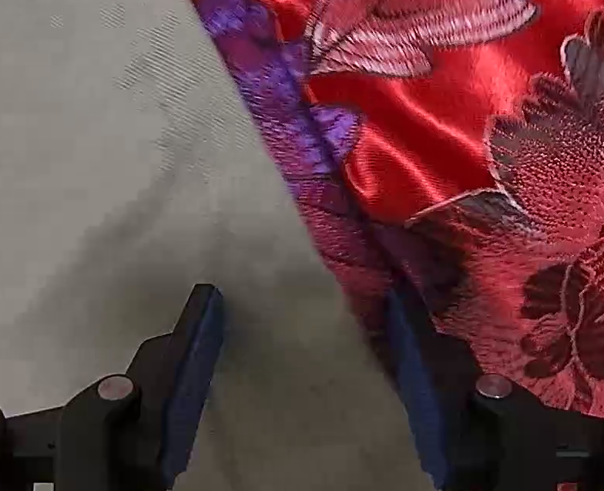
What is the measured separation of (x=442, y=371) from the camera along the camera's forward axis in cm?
8.3

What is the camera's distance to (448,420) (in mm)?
73

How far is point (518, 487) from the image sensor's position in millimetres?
57

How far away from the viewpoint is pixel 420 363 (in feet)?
0.288

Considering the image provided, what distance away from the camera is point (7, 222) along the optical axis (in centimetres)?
10.2

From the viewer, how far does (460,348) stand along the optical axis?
0.089m

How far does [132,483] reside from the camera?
6.5 cm

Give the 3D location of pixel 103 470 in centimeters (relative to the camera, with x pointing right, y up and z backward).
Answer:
(-2.8, -3.3, -5.9)

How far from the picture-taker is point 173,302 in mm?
109

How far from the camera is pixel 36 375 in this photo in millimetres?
100
